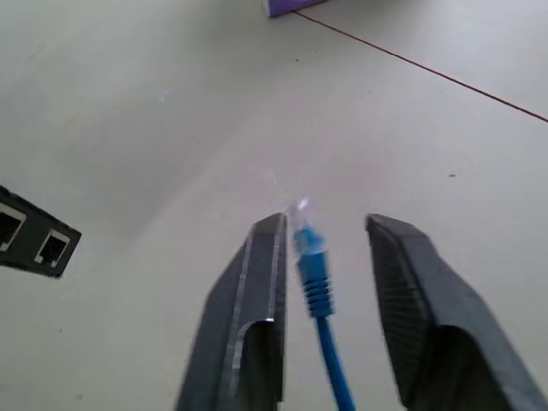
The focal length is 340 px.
**Question:** What depth does the camera see the point at (411,76) at? Answer in a sentence.
**Answer:** It's roughly 20.1 cm from the lens.

**Question:** Which one is closer up, the point at (234,187) or the point at (319,18)? Tell me briefly.
**Answer:** The point at (234,187), I think.

**Question:** What distance is the point at (443,192) from the camera at? Answer in a sentence.
**Answer:** I'd estimate 16.3 cm.

**Question:** Less than 4 cm between the lens and the point at (309,289)?
**Answer:** no

**Question:** From the camera, how far is the point at (223,177)? Tell me briefly.
**Answer:** Roughly 18.6 cm.

**Question:** depth from camera for the point at (378,247)
Tell me briefly.
**Answer:** 8.9 cm from the camera.

**Question:** What is the distance between the point at (443,192) and the point at (378,247), measured point to point? Tell me briefly.
**Answer:** Around 9.5 cm.

